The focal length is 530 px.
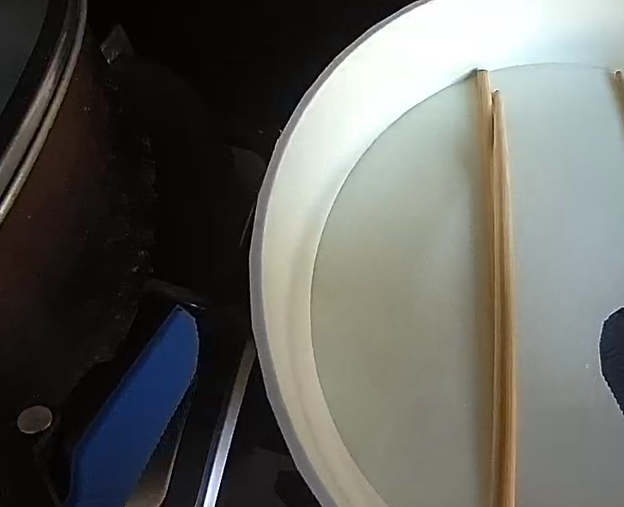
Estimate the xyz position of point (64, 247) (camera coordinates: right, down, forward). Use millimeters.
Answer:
(-68, 1, 134)

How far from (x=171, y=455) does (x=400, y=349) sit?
4.40 inches

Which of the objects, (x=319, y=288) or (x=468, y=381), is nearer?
(x=468, y=381)

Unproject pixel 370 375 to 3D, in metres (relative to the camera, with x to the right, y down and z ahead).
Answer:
(0.022, 0.048, 0.204)

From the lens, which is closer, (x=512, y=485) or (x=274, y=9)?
(x=512, y=485)

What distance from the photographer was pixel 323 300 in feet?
0.717

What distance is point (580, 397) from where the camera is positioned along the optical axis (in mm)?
188

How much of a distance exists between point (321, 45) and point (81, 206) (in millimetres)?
215

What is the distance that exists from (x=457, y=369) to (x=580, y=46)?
0.181 m

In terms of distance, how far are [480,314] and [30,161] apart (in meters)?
0.172

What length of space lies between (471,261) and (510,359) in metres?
0.046

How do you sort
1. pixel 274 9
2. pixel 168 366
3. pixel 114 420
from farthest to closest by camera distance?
pixel 274 9 → pixel 168 366 → pixel 114 420

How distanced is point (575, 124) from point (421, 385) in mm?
151

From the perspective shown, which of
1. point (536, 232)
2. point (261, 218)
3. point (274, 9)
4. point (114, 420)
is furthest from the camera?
point (274, 9)

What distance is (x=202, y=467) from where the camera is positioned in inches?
8.64

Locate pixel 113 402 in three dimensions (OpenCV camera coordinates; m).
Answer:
(-0.035, 0.026, 0.084)

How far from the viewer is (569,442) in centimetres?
18.1

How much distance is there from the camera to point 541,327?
0.660 ft

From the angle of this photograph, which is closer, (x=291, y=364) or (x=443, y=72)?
(x=291, y=364)

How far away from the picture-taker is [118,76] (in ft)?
0.840

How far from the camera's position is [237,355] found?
0.201 m

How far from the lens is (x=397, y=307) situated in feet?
0.701

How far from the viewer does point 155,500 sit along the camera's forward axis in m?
0.213
